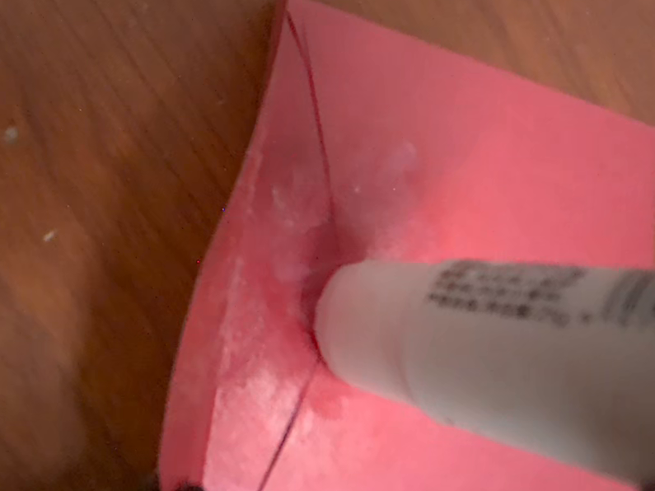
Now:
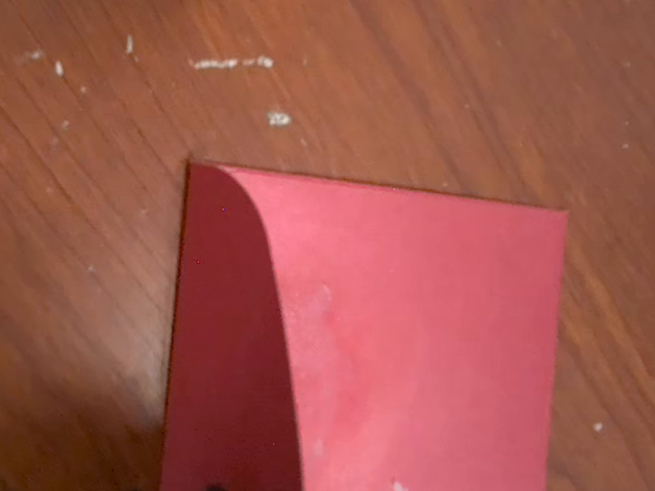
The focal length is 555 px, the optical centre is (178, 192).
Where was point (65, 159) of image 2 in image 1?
[143, 40]
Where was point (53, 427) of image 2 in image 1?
[119, 317]
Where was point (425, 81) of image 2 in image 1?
[502, 10]
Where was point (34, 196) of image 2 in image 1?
[110, 73]
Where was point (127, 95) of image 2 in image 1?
out of view
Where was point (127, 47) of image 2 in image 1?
out of view
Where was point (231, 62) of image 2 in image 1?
out of view
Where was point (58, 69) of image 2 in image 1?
out of view
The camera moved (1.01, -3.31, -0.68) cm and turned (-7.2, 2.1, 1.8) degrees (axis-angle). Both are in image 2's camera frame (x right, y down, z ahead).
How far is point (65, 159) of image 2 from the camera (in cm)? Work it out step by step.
In image 1: (143, 40)
Lens distortion: small, but non-square pixels can throw off triangulation
Depth ~ 10.6 cm
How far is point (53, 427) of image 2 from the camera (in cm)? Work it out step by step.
In image 1: (119, 317)
Lens distortion: small, but non-square pixels can throw off triangulation
Depth ~ 10.5 cm
